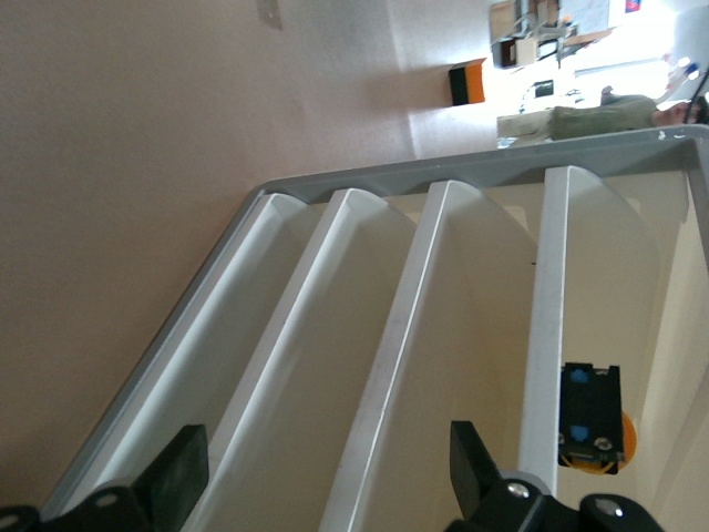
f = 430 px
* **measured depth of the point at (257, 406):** 202 mm
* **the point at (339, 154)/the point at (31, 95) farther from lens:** The point at (339, 154)
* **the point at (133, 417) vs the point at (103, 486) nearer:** The point at (103, 486)
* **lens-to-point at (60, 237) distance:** 207 mm
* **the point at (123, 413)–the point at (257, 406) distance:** 80 mm
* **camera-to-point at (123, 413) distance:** 224 mm
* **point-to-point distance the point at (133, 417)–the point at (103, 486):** 125 mm
